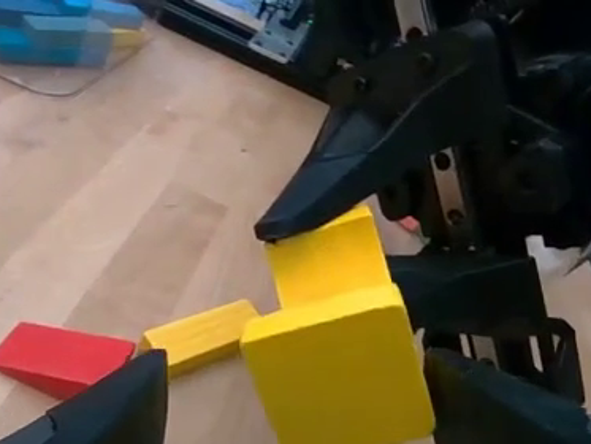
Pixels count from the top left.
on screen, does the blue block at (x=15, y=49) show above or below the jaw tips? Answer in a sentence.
In the 2D image, the blue block at (x=15, y=49) is above the jaw tips.
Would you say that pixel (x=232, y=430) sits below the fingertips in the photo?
Yes.
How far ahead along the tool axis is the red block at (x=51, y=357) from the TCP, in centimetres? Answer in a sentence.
Looking down the gripper's axis, the fingertips are behind the red block at (x=51, y=357) by 11.6 cm.
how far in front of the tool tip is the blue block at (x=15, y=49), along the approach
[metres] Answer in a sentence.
The remaining forward travel before the fingers are even with the blue block at (x=15, y=49) is 0.361 m.
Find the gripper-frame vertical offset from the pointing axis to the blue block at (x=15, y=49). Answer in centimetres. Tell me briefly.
It's 9.9 cm up.
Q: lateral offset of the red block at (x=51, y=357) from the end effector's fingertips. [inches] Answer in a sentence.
The arm's lateral step to align the jaws with the red block at (x=51, y=357) is 3.9 in left.
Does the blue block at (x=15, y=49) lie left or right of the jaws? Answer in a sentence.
With the gripper as reference, the blue block at (x=15, y=49) sits to the left.
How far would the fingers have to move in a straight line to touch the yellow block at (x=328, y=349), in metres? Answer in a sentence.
The distance from the fingertips to the yellow block at (x=328, y=349) is 0.020 m.
